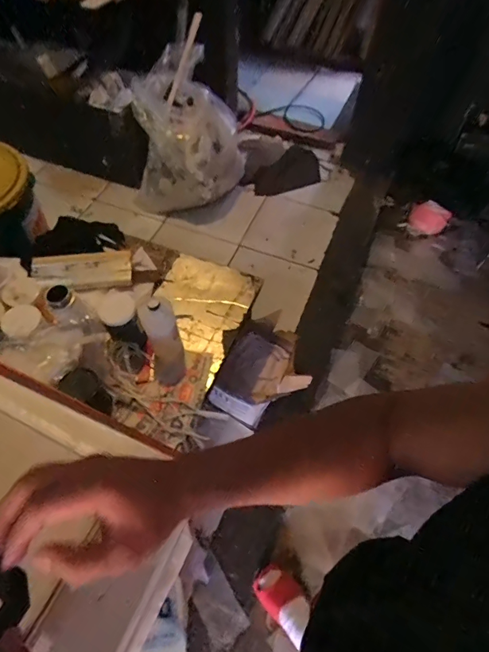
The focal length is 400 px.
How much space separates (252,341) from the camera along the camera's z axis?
4.911ft

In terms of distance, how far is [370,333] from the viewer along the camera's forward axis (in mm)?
1796

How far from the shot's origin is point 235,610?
1170 mm

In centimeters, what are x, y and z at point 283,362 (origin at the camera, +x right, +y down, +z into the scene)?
(14.7, 13.6, 149.6)

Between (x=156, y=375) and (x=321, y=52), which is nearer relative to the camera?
(x=156, y=375)

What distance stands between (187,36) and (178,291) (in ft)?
3.704

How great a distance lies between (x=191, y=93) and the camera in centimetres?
165.1

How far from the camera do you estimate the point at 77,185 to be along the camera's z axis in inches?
85.97

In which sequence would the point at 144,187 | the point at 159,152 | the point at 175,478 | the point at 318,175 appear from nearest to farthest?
the point at 175,478, the point at 159,152, the point at 144,187, the point at 318,175

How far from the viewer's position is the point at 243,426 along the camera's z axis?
1455 millimetres

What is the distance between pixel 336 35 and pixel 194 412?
7.173ft

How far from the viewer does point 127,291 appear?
1302 mm

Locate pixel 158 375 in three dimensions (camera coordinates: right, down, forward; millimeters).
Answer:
(-243, 140, 1131)

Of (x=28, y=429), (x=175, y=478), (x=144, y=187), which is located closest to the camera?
(x=175, y=478)

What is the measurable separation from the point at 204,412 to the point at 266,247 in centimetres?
110.5

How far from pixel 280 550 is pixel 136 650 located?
96.0cm

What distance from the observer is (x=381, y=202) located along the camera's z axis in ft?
7.366

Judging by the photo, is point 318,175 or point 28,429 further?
point 318,175

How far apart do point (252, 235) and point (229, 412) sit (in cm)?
93.5

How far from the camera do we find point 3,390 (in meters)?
0.480

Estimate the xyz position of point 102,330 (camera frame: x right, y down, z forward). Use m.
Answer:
(-0.378, 0.013, 1.065)

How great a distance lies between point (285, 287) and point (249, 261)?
0.828 ft

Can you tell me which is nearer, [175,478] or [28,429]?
[175,478]
